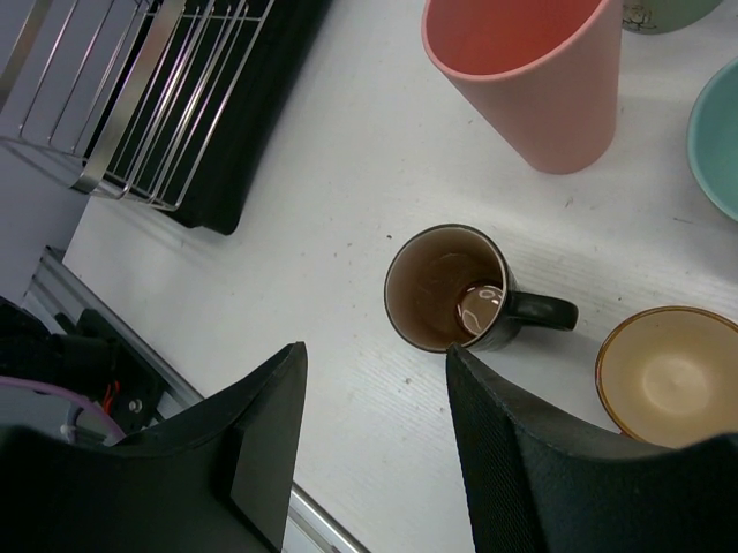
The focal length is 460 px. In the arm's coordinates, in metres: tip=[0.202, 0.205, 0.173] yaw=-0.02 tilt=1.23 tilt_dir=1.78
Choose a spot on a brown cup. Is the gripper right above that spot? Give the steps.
Brown cup: pixel (667, 369)
Going straight down, the gripper lands at: (518, 374)
Offset right in the image ≈ 0.079 m
Offset up in the image ≈ -0.002 m
Image right, in the arm's axes = (cos(yaw), sin(yaw)) = (cos(-0.02), sin(-0.02)) = (1.000, -0.020)
Image up, in the arm's axes = (-sin(yaw), cos(yaw)) = (0.020, 1.000)
Move = offset right × image right + offset up × image up = 0.079 × (1.000, -0.020) + (-0.002) × (0.020, 1.000) = (0.079, -0.004) m
Goal = tip + move = (0.202, 0.205) + (0.079, -0.004) = (0.281, 0.201) m
Distance to move = √(0.079² + (-0.004)²) = 0.079 m
Lined up (within 0.02 m)? 0.079 ≥ 0.02, so no
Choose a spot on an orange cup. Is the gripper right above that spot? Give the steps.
Orange cup: pixel (547, 62)
Going straight down, the gripper lands at: (518, 374)
Offset right in the image ≈ 0.059 m
Offset up in the image ≈ 0.110 m
Image right, in the arm's axes = (cos(yaw), sin(yaw)) = (cos(-0.02), sin(-0.02)) = (1.000, -0.020)
Image up, in the arm's axes = (-sin(yaw), cos(yaw)) = (0.020, 1.000)
Move = offset right × image right + offset up × image up = 0.059 × (1.000, -0.020) + 0.110 × (0.020, 1.000) = (0.061, 0.109) m
Goal = tip + move = (0.202, 0.205) + (0.061, 0.109) = (0.263, 0.314) m
Distance to move = √(0.061² + 0.109²) = 0.125 m
Lined up (within 0.02 m)? 0.125 ≥ 0.02, so no
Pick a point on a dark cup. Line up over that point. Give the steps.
Dark cup: pixel (452, 293)
Going straight down, the gripper lands at: (518, 374)
Offset right in the image ≈ -0.032 m
Offset up in the image ≈ 0.052 m
Image right, in the arm's axes = (cos(yaw), sin(yaw)) = (cos(-0.02), sin(-0.02)) = (1.000, -0.020)
Image up, in the arm's axes = (-sin(yaw), cos(yaw)) = (0.020, 1.000)
Move = offset right × image right + offset up × image up = -0.032 × (1.000, -0.020) + 0.052 × (0.020, 1.000) = (-0.031, 0.053) m
Goal = tip + move = (0.202, 0.205) + (-0.031, 0.053) = (0.171, 0.258) m
Distance to move = √((-0.031)² + 0.053²) = 0.061 m
Already lined up (within 0.02 m)? 0.061 ≥ 0.02, so no
